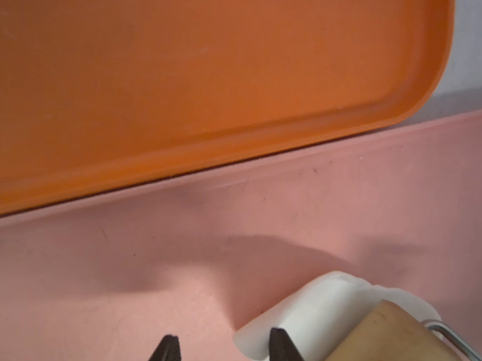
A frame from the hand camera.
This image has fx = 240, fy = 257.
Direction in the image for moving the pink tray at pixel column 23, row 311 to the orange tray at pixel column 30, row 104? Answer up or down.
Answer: up
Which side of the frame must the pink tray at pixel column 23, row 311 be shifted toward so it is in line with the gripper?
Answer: right
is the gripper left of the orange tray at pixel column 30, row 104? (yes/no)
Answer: no
